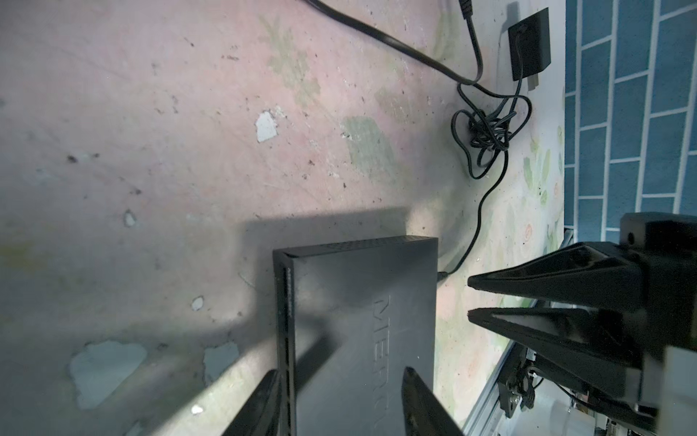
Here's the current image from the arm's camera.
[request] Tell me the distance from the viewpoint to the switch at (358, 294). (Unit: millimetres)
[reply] 115mm from the camera.
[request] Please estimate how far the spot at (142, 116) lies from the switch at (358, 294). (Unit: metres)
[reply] The distance is about 0.104m.
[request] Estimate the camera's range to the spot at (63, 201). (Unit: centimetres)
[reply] About 7.4cm.
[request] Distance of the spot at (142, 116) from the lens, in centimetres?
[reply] The camera is 8.4cm from the spot at (142, 116).
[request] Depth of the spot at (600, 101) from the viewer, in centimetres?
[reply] Roughly 43.0cm.
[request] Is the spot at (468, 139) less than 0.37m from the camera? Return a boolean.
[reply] true
